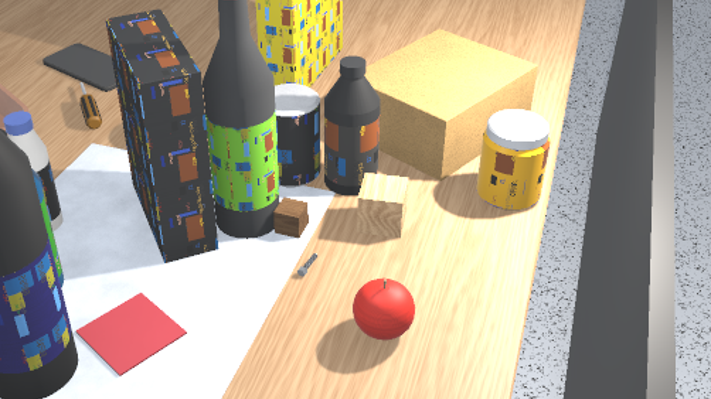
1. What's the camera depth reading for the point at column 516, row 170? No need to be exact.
Roughly 980 mm.
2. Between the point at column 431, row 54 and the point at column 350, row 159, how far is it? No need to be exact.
Roughly 232 mm.
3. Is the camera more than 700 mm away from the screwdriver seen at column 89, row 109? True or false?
True.
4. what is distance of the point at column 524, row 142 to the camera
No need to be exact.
Roughly 960 mm.
